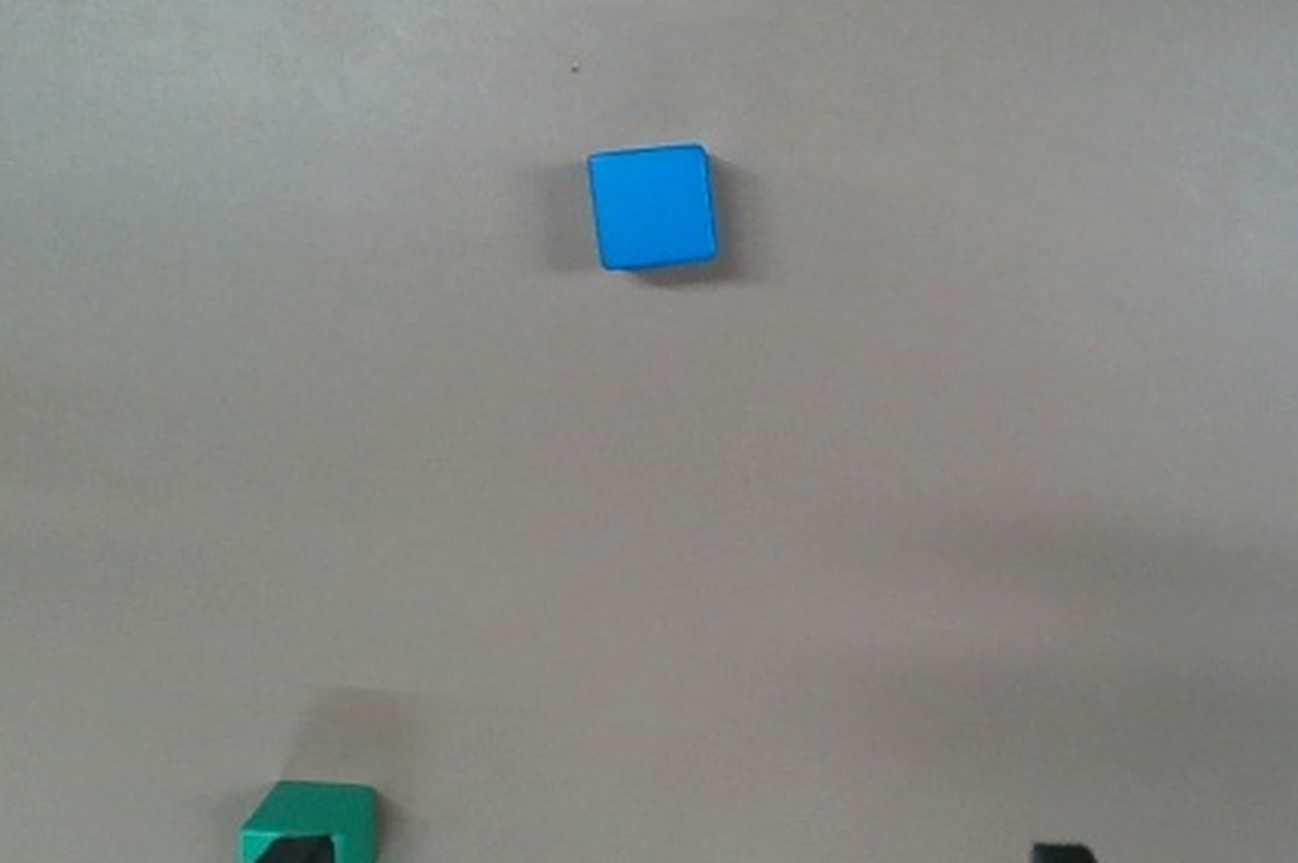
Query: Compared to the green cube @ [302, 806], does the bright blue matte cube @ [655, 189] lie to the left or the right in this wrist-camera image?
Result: Right
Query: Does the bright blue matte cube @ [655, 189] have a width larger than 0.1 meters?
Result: No
